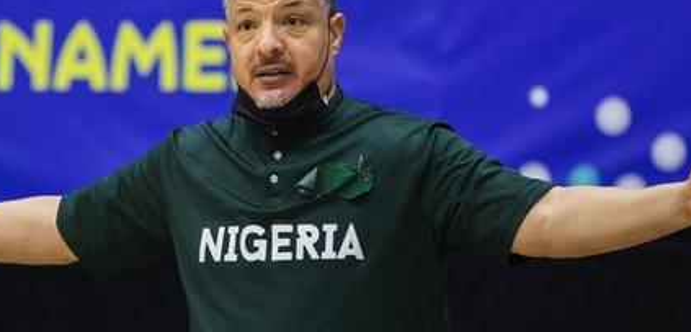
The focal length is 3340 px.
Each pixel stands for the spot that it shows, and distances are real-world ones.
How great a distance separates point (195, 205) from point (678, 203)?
114 cm

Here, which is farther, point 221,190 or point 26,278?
point 26,278

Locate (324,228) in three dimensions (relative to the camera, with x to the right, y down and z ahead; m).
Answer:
(-0.04, 0.12, 6.31)

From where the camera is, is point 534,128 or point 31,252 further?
point 534,128

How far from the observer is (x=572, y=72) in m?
9.08

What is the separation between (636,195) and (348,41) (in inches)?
133

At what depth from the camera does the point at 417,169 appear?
21.0ft

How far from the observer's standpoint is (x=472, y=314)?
10.1 m

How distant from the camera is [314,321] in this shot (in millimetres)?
6157

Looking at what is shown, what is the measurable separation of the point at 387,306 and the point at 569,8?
3024 mm

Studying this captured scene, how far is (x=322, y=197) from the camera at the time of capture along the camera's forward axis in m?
6.37

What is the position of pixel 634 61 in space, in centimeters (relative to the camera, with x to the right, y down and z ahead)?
(78, -28, 907)

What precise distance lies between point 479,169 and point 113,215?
0.99 meters

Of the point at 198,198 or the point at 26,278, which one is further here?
the point at 26,278

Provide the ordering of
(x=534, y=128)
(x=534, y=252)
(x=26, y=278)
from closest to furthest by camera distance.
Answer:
(x=534, y=252)
(x=534, y=128)
(x=26, y=278)

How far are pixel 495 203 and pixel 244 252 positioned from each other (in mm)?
492

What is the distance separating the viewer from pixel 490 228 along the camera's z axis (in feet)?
20.5

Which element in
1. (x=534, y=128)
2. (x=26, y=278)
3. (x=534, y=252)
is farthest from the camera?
(x=26, y=278)

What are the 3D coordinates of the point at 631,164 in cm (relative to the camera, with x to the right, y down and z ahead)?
(76, 0, 896)

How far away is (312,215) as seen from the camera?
635 centimetres

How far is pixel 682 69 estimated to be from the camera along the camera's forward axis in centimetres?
901

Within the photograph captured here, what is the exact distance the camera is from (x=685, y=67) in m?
9.01

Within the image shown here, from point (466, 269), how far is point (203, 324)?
3785 mm
